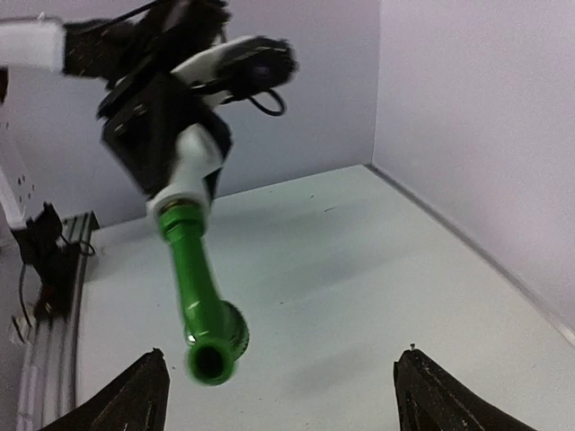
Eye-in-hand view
How far into the scene is the surface at x=311, y=400, counting from the camera? Measure in m.
0.32

Tell me the distance between the camera and the green tap at pixel x=202, y=287. Measure in m.
0.14

Given the surface at x=187, y=46 and the surface at x=491, y=244, return the one farther from the camera.
surface at x=491, y=244

Please estimate how far the surface at x=491, y=244 lies from the green tap at pixel x=202, y=287. Measure in m.
0.58

Which one is closer to the lens, the surface at x=356, y=75 or the surface at x=45, y=362, in this image?
surface at x=45, y=362

Please compare the surface at x=326, y=136 and the surface at x=208, y=113 and say which is nearer to the camera.
surface at x=208, y=113

